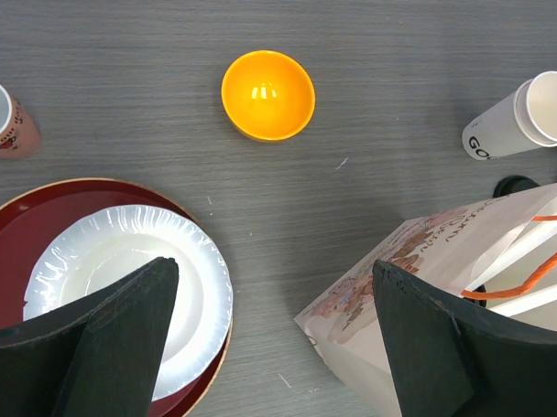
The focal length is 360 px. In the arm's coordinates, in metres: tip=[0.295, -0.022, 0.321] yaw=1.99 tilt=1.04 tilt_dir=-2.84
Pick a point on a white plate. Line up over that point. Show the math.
White plate: at (113, 241)
Where the gripper would land: (229, 273)
Offset right in the image ≈ -0.130 m
Offset up in the image ≈ 0.035 m
Image right, in the arm's axes = (cos(yaw), sin(yaw)) = (cos(1.99), sin(1.99)) = (-0.407, 0.913)
Image up, in the arm's axes = (-sin(yaw), cos(yaw)) = (-0.913, -0.407)
Move = offset right * image right + offset up * image up = -0.130 * (-0.407, 0.913) + 0.035 * (-0.913, -0.407) = (0.021, -0.133) m
New position = tip + move = (0.295, -0.022) + (0.021, -0.133) = (0.316, -0.155) m
Distance to move = sqrt(0.021^2 + (-0.133)^2) = 0.135 m
Lined up before moving (within 0.02 m)? 0.135 >= 0.02, so no
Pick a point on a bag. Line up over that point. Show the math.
Bag: at (487, 242)
Where the gripper would land: (229, 273)
Offset right in the image ≈ 0.157 m
Offset up in the image ≈ 0.018 m
Image right, in the arm's axes = (cos(yaw), sin(yaw)) = (cos(1.99), sin(1.99)) = (-0.407, 0.913)
Image up, in the arm's axes = (-sin(yaw), cos(yaw)) = (-0.913, -0.407)
Move = offset right * image right + offset up * image up = 0.157 * (-0.407, 0.913) + 0.018 * (-0.913, -0.407) = (-0.080, 0.136) m
New position = tip + move = (0.295, -0.022) + (-0.080, 0.136) = (0.215, 0.114) m
Distance to move = sqrt((-0.080)^2 + 0.136^2) = 0.158 m
Lined up before moving (within 0.02 m)? 0.158 >= 0.02, so no
